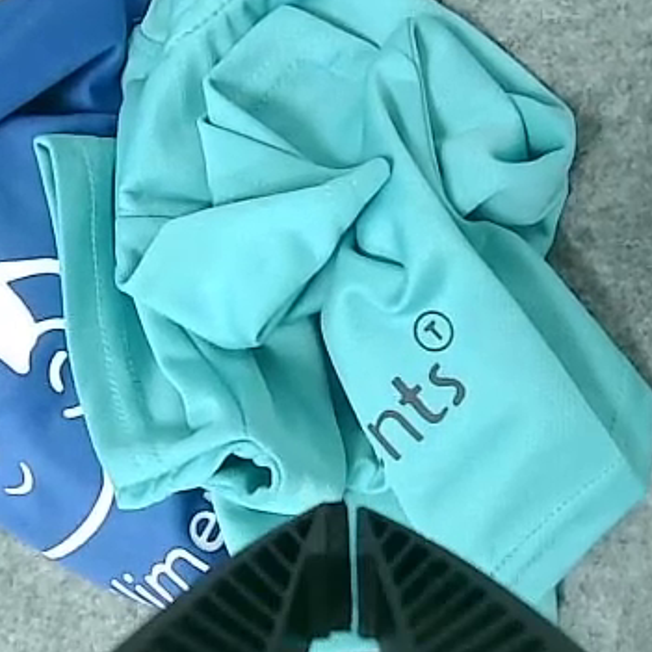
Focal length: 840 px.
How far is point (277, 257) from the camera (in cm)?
22.2
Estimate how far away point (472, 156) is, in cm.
22.5
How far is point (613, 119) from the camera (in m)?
0.255
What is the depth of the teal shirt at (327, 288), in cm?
24.6
